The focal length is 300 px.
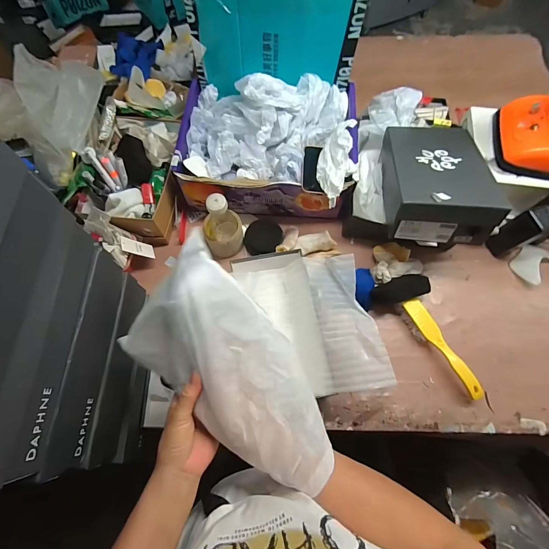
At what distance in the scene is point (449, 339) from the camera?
67.6 cm

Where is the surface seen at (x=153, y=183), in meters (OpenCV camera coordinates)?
(-0.306, -0.230, 0.742)

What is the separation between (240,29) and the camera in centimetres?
63.2

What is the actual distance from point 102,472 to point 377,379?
1.286 m

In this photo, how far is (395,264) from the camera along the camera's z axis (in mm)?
696

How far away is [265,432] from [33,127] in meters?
0.757

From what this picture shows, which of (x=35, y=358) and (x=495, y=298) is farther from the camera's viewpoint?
(x=495, y=298)

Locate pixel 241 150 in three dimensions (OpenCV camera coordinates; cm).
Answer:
(-7.6, -28.3, 68.7)

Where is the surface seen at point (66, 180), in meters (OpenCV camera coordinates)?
(-0.481, -0.218, 0.668)

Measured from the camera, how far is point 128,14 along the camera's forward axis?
209.6 cm

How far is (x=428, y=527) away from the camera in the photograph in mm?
297

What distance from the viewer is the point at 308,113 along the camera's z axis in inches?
28.04

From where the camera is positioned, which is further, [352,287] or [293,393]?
[352,287]

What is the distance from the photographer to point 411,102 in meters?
0.746

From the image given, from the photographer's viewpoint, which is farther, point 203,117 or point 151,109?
point 151,109

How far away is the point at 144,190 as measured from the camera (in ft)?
2.358

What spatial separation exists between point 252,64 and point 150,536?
854 mm

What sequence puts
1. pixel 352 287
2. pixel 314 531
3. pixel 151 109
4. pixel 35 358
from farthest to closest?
pixel 151 109, pixel 352 287, pixel 35 358, pixel 314 531

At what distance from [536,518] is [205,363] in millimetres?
1026

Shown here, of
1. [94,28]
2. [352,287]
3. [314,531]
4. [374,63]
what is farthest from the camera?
[94,28]

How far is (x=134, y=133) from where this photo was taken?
0.779m

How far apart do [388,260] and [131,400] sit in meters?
0.603

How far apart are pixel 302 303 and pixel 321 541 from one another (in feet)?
1.469
